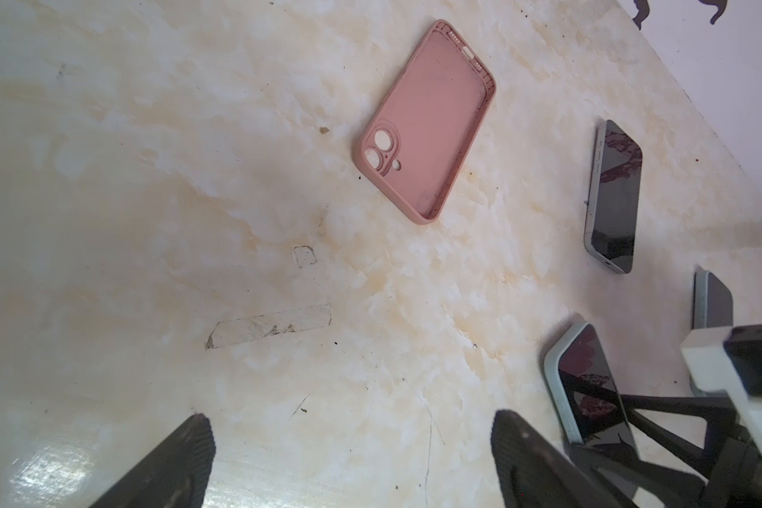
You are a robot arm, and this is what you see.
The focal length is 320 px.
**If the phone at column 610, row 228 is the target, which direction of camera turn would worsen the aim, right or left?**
Left

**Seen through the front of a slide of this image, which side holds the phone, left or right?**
Right

